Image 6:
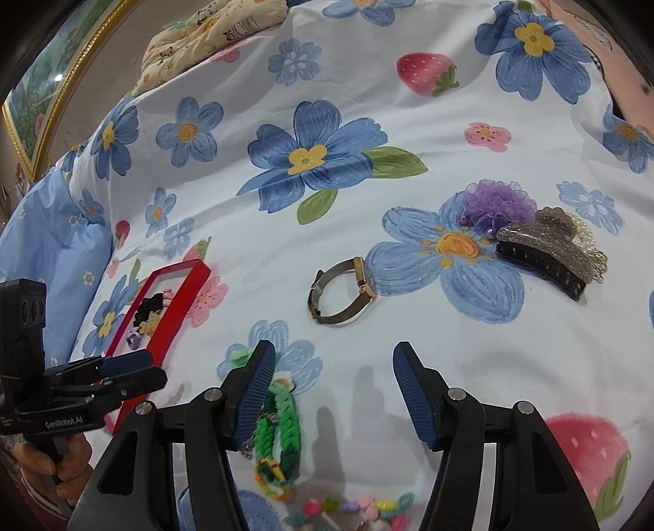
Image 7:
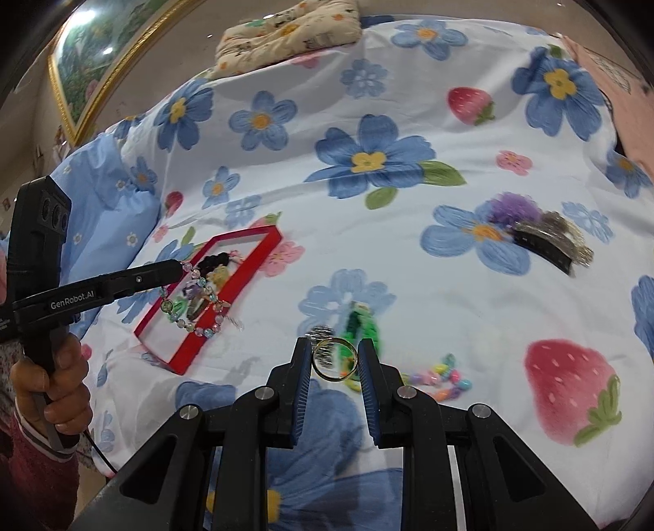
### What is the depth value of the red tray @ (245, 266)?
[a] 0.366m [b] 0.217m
a

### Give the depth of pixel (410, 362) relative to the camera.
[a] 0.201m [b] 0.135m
a

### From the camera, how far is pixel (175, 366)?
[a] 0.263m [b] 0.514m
a

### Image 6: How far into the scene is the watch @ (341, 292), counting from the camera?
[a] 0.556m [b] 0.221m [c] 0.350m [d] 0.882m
b

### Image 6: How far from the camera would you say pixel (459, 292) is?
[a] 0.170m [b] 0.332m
a

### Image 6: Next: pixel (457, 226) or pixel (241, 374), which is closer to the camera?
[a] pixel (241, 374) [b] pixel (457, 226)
a

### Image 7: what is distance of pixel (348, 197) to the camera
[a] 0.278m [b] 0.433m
b

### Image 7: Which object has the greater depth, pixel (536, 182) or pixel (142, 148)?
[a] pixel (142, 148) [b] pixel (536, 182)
a

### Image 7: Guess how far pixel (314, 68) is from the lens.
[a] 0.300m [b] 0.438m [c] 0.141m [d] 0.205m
b

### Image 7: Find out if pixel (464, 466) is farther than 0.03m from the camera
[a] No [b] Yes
b

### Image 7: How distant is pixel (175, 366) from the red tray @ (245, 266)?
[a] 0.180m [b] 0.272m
a

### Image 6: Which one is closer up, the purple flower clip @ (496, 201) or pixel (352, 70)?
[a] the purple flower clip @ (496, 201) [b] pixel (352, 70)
a

